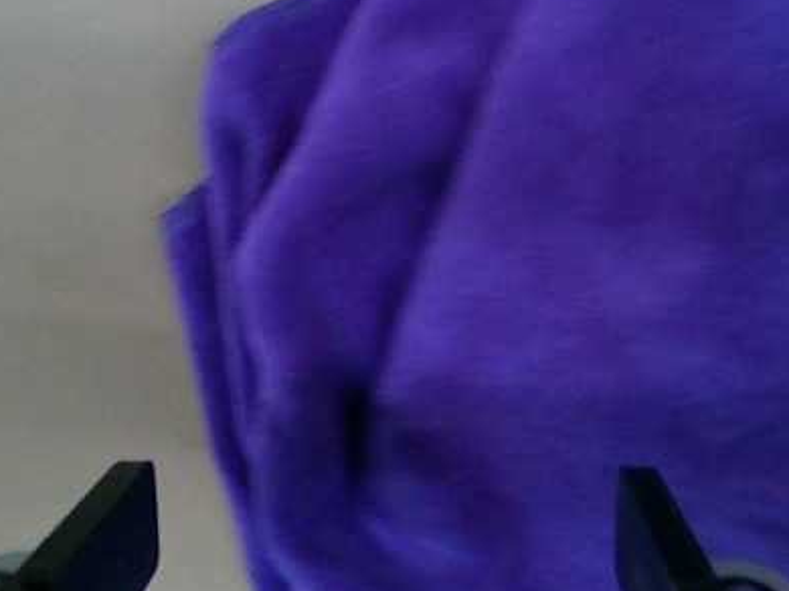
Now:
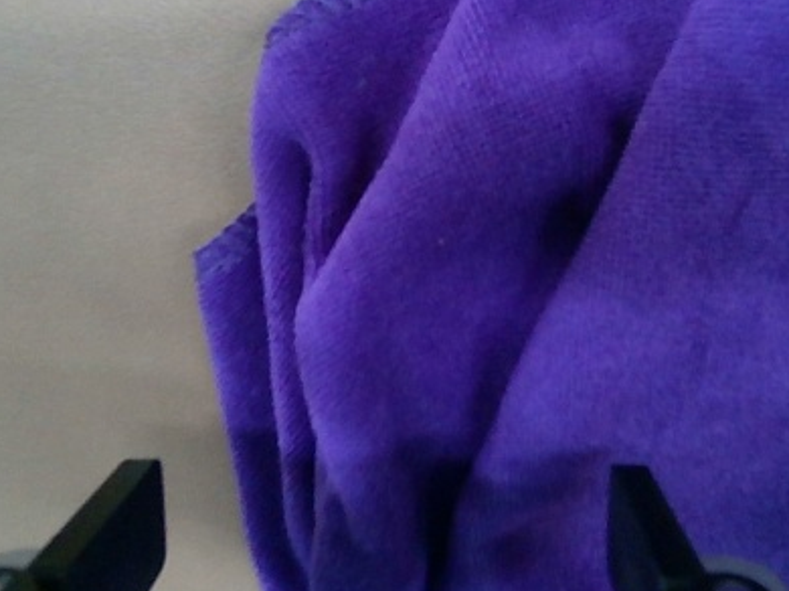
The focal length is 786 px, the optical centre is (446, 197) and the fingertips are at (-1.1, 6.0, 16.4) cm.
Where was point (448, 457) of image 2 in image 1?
[359, 369]
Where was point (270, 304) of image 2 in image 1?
[218, 253]
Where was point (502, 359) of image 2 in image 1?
[396, 290]
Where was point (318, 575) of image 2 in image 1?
[265, 474]
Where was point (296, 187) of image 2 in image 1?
[233, 163]
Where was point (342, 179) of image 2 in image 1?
[270, 154]
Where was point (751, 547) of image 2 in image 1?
[605, 440]
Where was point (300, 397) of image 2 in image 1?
[243, 327]
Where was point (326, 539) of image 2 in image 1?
[269, 440]
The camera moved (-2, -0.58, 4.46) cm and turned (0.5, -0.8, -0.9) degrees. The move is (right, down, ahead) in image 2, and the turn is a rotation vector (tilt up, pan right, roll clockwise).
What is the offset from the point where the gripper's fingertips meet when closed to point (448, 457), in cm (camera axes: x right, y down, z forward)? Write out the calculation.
In image 1: (359, 369)
Lens distortion: small
Corrected for the turn = (359, 369) rotated by (-0.5, 0.8, 0.9) degrees = (367, 375)
Parallax in y = 375 − 457 = -82 px
Pixels from centre = 375 − 197 = 178 px
Depth = (focal length × move down − pixels from centre × move ahead) / parallax = (786 × (-0.58) − 178 × 4.46) / (-82) = (-455.88 − 793.88) / (-82) = -1249.76 / (-82) = 15.2 cm
Right of the camera = (x − centre x) × depth / focal length = (448 − 446) × 15.2 / 786 = 0.0 cm
Down from the camera = (y − centre y) × depth / focal length = (457 − 197) × 15.2 / 786 = 5.0 cm
Offset = (right, down, depth) − fingertips = (0.0, 5.0, 15.2) − (-1.1, 6.0, 16.4) = (1.1, -1.0, -1.2) cm
Between the fingers? maybe
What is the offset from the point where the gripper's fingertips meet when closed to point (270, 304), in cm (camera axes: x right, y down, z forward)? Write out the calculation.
In image 1: (218, 253)
Lens distortion: small
Corrected for the turn = (218, 253) rotated by (-0.5, 0.8, 0.9) degrees = (229, 256)
Parallax in y = 256 − 304 = -48 px
Pixels from centre = 256 − 197 = 59 px
Depth = (focal length × move down − pixels from centre × move ahead) / parallax = (786 × (-0.58) − 59 × 4.46) / (-48) = (-455.88 − 263.14) / (-48) = -719.02 / (-48) = 15.0 cm
Right of the camera = (x − centre x) × depth / focal length = (270 − 446) × 15.0 / 786 = -3.4 cm
Down from the camera = (y − centre y) × depth / focal length = (304 − 197) × 15.0 / 786 = 2.0 cm
Offset = (right, down, depth) − fingertips = (-3.4, 2.0, 15.0) − (-1.1, 6.0, 16.4) = (-2.3, -4.0, -1.4) cm
Between the fingers? no
